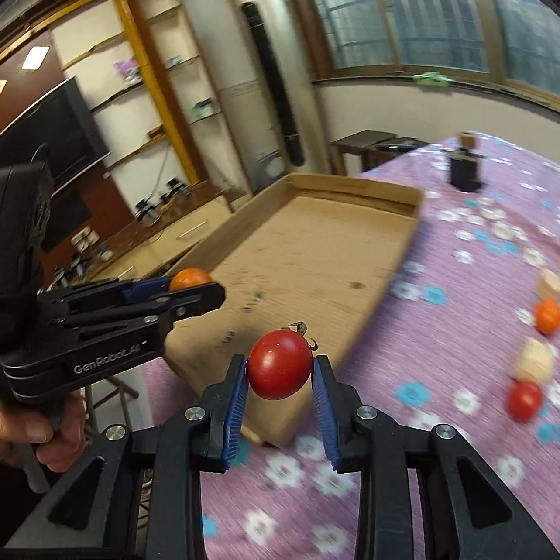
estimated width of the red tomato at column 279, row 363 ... 0.032 metres
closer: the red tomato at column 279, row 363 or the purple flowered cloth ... the red tomato
